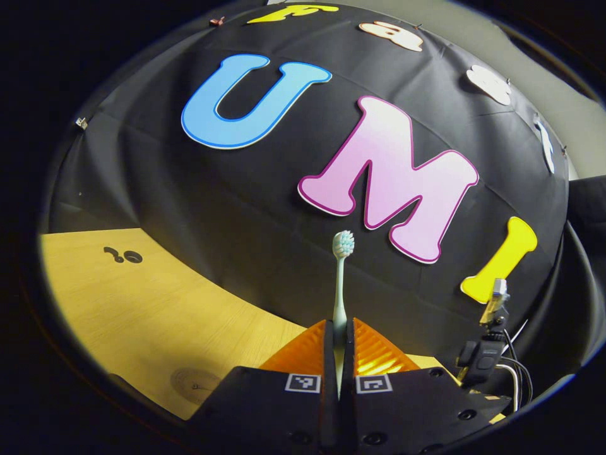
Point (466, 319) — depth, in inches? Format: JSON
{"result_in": 15.9}
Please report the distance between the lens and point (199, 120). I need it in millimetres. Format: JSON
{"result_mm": 360}
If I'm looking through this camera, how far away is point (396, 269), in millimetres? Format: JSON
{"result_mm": 394}
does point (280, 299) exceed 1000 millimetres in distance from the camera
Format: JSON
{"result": false}
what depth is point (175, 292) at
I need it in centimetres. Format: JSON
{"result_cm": 37.5}
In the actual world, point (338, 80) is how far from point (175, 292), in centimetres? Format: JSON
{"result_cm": 64.7}
